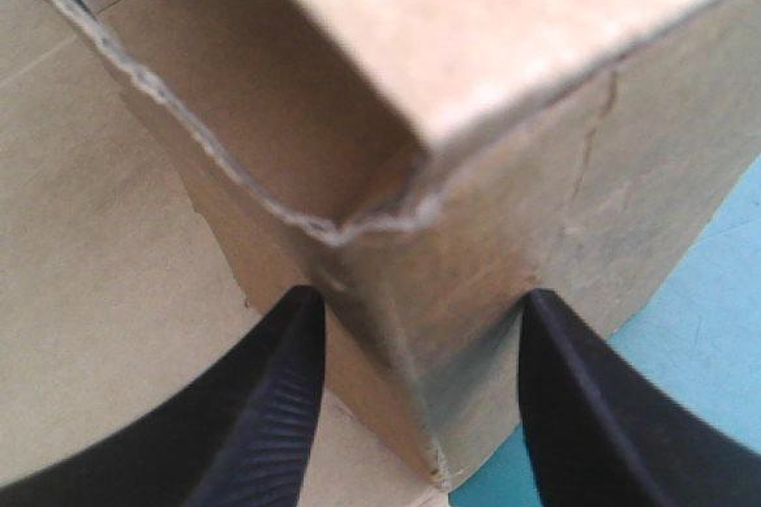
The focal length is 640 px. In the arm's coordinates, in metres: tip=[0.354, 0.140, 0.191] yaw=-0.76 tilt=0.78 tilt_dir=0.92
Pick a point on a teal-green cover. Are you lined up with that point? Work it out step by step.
Teal-green cover: pixel (743, 313)
Spot straight below the gripper: (422, 333)
Error right in the image ≈ 0.105 m
Error up in the image ≈ 0.027 m
Image right, in the arm's axes = (cos(yaw), sin(yaw)) = (cos(-0.76), sin(-0.76)) = (0.725, -0.689)
Image up, in the arm's axes = (-sin(yaw), cos(yaw)) = (0.689, 0.725)
Move = error right * image right + error up * image up = 0.105 * (0.725, -0.689) + 0.027 * (0.689, 0.725) = (0.095, -0.053) m
New position = tip + move = (0.354, 0.140) + (0.095, -0.053) = (0.449, 0.087) m
Distance to move = sqrt(0.095^2 + (-0.053)^2) = 0.109 m
Lined up (within 0.02 m)? 0.109 >= 0.02, so no
